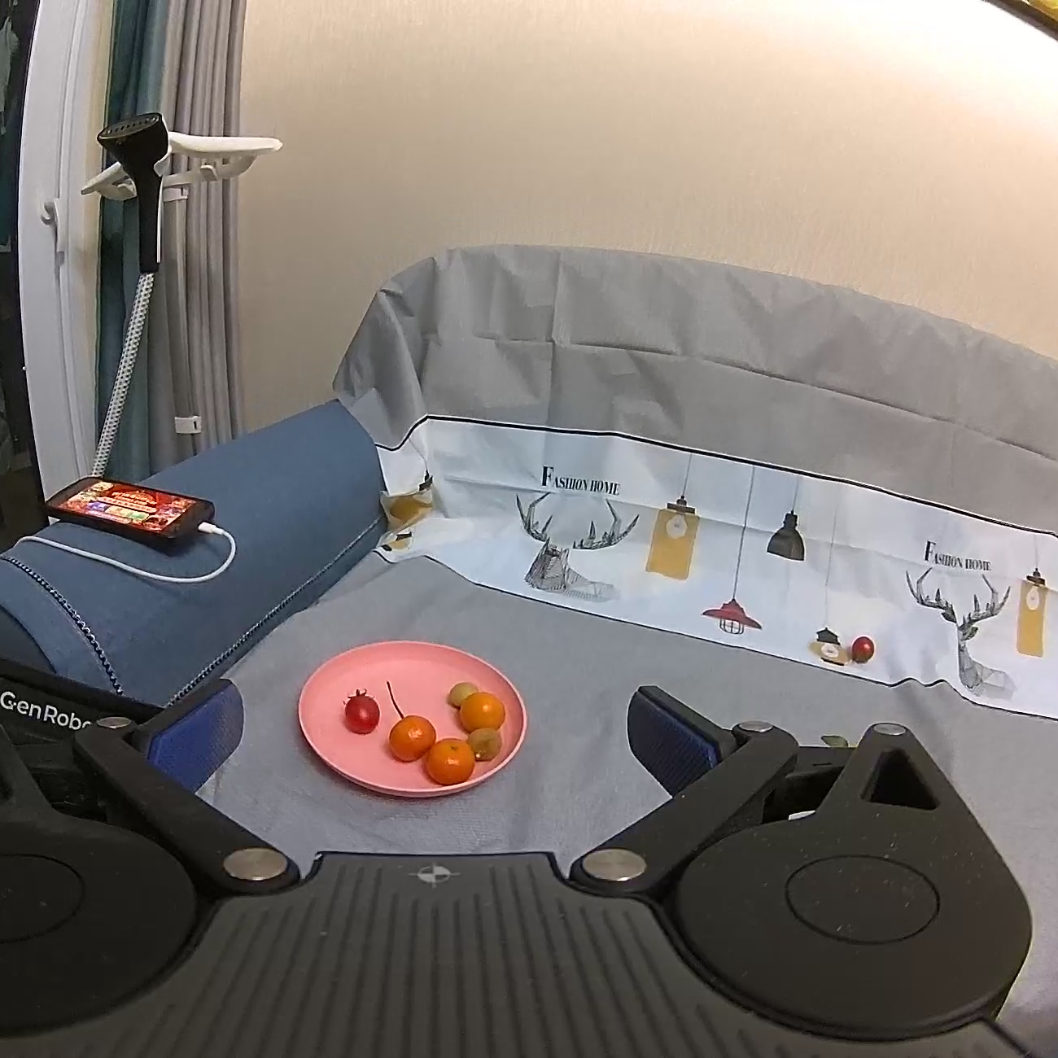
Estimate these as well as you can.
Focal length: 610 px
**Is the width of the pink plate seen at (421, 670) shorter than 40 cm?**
yes

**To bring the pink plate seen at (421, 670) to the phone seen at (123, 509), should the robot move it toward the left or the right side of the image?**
left

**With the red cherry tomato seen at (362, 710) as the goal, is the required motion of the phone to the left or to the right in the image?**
right

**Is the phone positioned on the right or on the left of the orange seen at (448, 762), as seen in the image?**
left

